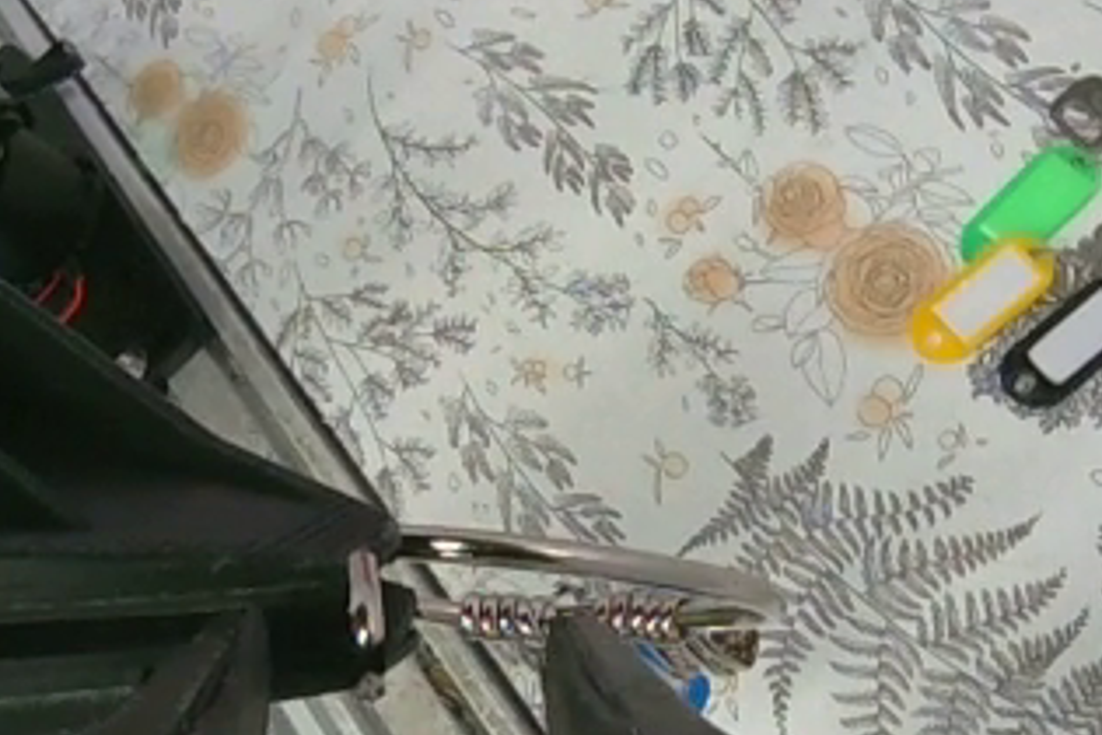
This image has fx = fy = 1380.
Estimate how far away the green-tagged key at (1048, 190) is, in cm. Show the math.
Real size ~ 3.9 cm
Endpoints: (996, 243), (1087, 152)
Apparent size = sqrt((1087 - 996)**2 + (243 - 152)**2) = 129 px
Depth = focal length * real size / apparent size = 1380 * 3.9 / 129 = 41.7 cm
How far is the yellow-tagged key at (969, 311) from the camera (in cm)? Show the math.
Real size ~ 4.5 cm
Endpoints: (922, 352), (1040, 252)
Apparent size = sqrt((1040 - 922)**2 + (352 - 252)**2) = 155 px
Depth = focal length * real size / apparent size = 1380 * 4.5 / 155 = 40.1 cm
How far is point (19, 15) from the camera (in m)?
0.651
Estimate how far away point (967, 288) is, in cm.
43.0
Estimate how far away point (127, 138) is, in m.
0.605
